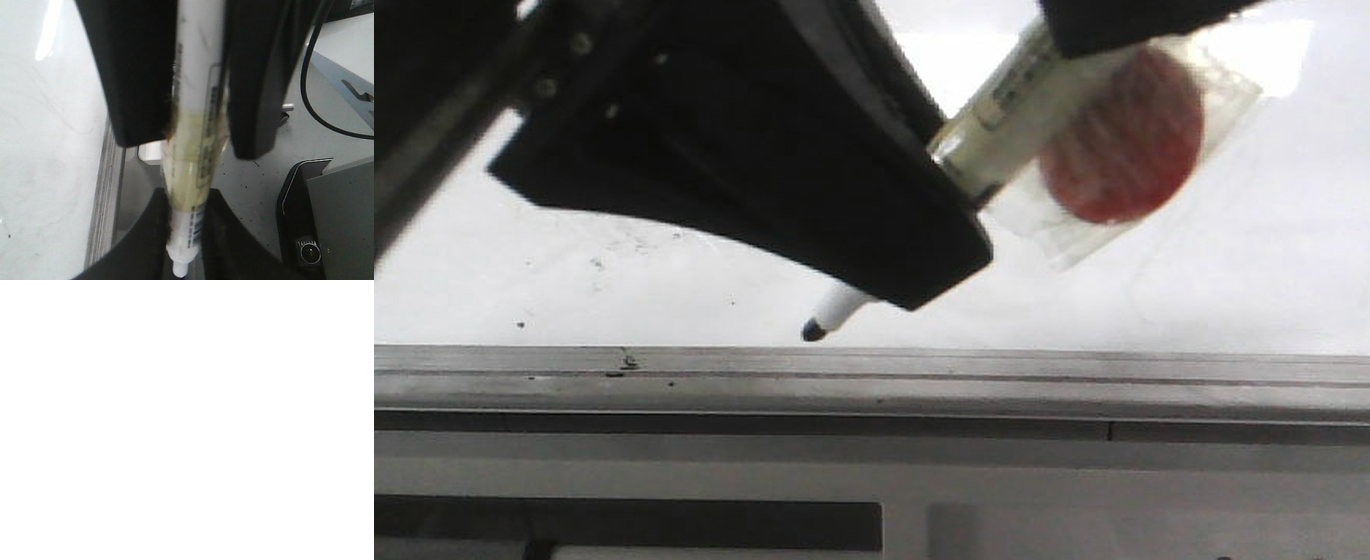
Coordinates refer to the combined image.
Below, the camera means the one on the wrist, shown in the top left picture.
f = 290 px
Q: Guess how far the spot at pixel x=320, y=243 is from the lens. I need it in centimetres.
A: approx. 83 cm
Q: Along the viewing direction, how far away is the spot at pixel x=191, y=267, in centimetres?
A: approx. 16 cm
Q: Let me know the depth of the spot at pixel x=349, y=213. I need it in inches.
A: approx. 26 in
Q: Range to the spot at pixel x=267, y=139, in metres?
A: approx. 0.07 m
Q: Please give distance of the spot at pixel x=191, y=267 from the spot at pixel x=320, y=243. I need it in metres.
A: approx. 0.81 m
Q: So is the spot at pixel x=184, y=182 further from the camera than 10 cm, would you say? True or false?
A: false
